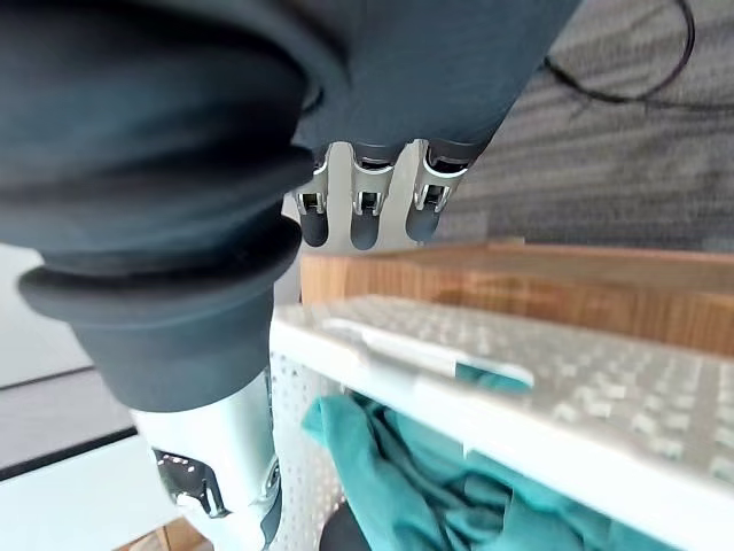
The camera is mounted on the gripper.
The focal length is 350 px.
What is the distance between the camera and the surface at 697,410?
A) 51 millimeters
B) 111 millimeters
B) 111 millimeters
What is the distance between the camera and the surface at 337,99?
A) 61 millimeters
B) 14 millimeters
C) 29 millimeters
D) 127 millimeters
A) 61 millimeters
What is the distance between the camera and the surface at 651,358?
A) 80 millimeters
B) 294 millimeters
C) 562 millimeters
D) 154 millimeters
D) 154 millimeters
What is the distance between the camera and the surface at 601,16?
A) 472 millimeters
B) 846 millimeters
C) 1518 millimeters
A) 472 millimeters
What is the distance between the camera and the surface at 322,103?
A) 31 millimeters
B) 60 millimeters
B) 60 millimeters
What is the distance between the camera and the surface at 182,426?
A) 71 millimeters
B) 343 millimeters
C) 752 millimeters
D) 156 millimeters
A) 71 millimeters
